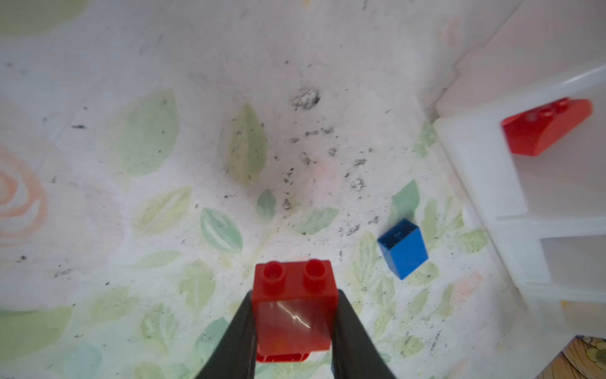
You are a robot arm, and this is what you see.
sensor-to-point at (444, 235) distance = 20.4 cm
range to the point at (135, 70) = 9.7 cm
d_depth(the point at (442, 361), the point at (259, 214)) = 14.4 cm
further back: the held red brick at (295, 285) or the point at (98, 235) = the point at (98, 235)
measured depth of the point at (106, 266) = 11.8 cm
camera-to-point at (356, 354) distance = 6.2 cm
